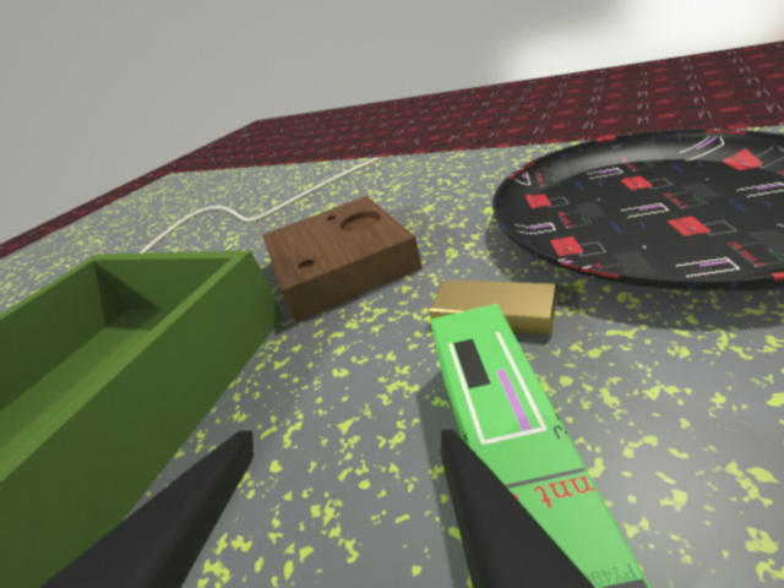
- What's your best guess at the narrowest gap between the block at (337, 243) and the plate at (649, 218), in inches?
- 2.1 in
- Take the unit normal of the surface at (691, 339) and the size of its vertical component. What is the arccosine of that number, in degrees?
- 0 degrees
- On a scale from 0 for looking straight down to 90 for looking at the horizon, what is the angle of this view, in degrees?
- 55 degrees
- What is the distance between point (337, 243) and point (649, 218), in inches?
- 7.7 in
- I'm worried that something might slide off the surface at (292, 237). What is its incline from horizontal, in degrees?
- 0 degrees
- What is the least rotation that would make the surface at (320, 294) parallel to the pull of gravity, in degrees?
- 0 degrees
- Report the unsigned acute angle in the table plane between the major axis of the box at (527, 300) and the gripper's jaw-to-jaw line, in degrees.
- 23 degrees
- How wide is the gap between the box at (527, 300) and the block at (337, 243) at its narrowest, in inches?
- 1.4 in
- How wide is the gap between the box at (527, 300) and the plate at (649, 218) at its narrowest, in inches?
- 0.4 in
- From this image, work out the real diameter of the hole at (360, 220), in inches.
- 1.2 in
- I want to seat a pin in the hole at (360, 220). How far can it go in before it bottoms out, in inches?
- 0.2 in
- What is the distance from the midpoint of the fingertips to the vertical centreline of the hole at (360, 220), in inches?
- 8.0 in
